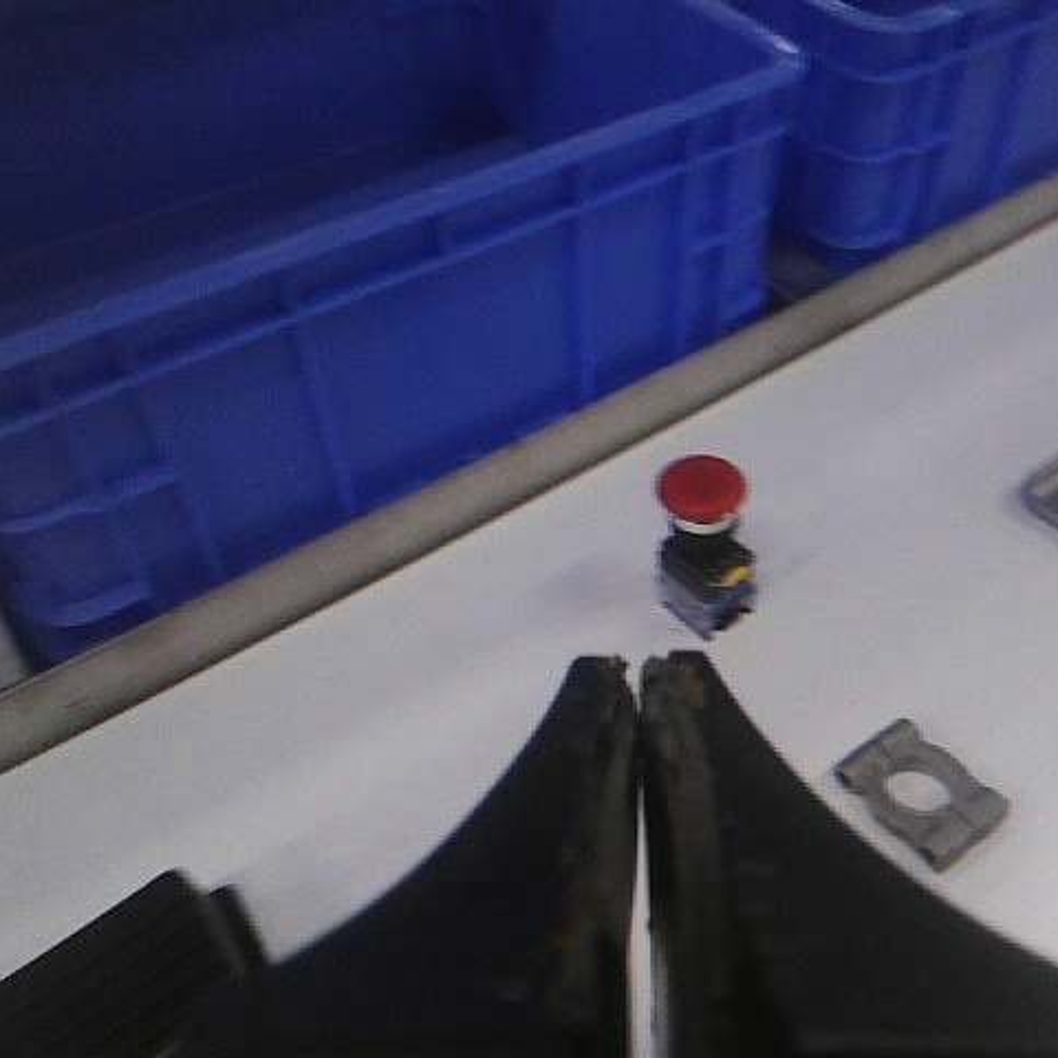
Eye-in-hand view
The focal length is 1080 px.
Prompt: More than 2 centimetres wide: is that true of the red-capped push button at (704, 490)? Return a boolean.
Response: true

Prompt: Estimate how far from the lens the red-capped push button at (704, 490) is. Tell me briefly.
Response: Looks like 44.4 centimetres.

